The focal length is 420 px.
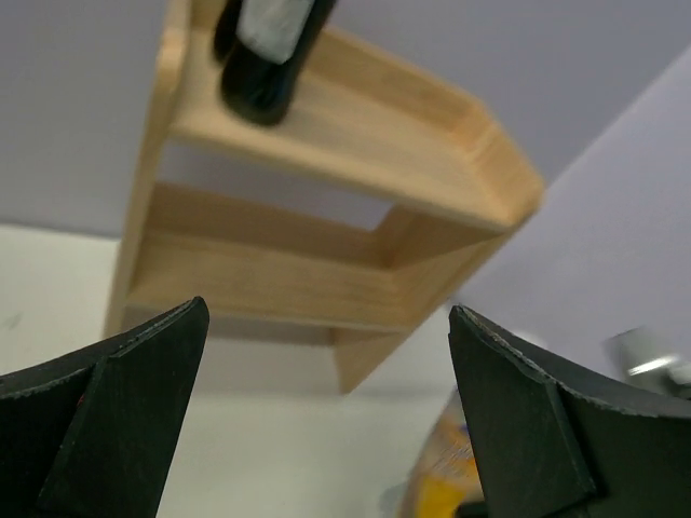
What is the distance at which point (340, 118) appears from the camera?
1.508 feet

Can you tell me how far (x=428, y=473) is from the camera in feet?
1.003

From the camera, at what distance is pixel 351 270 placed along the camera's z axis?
648 millimetres

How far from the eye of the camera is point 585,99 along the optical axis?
780mm

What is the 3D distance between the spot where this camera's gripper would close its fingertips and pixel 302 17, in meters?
0.254

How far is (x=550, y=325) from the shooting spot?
0.898m

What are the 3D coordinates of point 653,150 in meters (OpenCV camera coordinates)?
(0.569, -0.204, 0.767)

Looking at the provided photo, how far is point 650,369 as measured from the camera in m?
0.268

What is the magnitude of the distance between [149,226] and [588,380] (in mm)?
524

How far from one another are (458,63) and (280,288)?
447 millimetres

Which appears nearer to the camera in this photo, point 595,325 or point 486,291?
point 595,325

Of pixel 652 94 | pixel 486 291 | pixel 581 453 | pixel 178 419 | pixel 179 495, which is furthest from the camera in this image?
pixel 486 291

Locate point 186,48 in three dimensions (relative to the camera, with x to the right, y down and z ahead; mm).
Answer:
(-146, -198, 388)

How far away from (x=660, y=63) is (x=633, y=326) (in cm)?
47.9

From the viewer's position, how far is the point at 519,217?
19.12 inches

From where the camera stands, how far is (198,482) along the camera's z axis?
551mm

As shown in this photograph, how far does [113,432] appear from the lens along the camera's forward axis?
90 mm

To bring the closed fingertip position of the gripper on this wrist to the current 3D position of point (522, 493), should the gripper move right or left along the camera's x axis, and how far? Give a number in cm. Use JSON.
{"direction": "right", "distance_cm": 4.4}

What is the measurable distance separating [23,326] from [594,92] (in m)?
1.007

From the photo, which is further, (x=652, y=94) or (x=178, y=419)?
(x=652, y=94)

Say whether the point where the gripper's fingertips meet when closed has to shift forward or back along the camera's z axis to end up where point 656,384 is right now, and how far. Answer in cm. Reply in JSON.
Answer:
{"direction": "forward", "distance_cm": 11.5}

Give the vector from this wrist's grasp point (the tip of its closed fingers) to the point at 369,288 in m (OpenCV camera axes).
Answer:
(0.045, 0.023, 0.489)

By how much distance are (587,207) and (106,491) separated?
961 millimetres

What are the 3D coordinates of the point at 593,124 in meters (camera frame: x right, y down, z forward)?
(0.497, -0.273, 0.833)

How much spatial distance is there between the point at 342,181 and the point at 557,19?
50.8 cm

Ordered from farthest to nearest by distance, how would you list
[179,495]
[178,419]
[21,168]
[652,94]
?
[652,94], [21,168], [179,495], [178,419]

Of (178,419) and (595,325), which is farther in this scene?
(595,325)
